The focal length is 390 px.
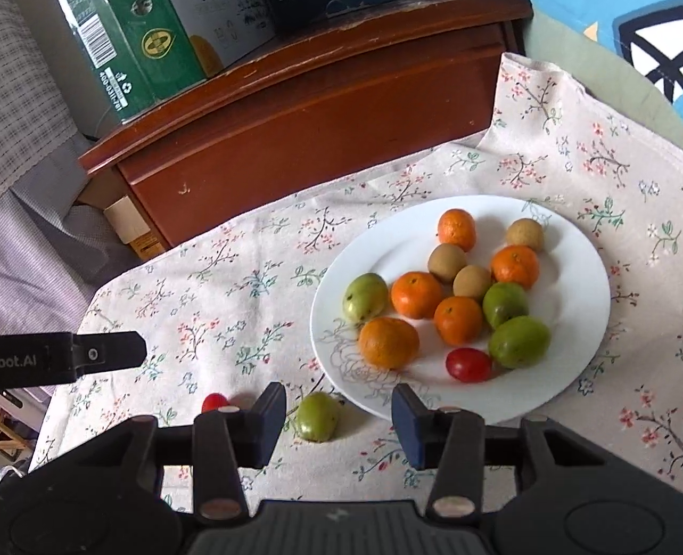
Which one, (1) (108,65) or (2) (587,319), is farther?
(1) (108,65)

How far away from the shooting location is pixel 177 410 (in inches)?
11.05

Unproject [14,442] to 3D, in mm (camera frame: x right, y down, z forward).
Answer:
(-807, 394, 661)

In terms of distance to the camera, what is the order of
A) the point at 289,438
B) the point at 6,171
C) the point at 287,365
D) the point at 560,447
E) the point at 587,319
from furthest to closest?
the point at 6,171
the point at 287,365
the point at 289,438
the point at 587,319
the point at 560,447

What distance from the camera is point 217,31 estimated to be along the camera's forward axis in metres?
0.356

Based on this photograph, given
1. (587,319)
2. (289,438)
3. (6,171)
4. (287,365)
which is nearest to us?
(587,319)

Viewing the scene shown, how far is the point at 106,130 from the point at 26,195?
0.346 meters

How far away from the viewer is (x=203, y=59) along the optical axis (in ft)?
1.048

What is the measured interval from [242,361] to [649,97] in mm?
350

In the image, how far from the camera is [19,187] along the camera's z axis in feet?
1.508

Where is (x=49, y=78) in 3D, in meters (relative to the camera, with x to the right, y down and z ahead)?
(-0.573, -0.405, 0.551)

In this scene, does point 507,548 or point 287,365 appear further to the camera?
point 287,365

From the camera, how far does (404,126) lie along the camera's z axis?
1.270 ft

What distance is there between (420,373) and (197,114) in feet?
1.013

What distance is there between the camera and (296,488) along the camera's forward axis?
8.06 inches

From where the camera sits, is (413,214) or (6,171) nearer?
(413,214)

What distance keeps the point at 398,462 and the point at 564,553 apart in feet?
0.552

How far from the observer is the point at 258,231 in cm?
40.9

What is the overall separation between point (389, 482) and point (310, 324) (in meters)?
0.126

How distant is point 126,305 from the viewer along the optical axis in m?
0.423

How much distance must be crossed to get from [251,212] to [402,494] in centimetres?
34.3

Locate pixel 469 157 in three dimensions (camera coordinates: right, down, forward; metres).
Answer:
(0.127, -0.121, 0.370)

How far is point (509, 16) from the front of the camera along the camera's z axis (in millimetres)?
293
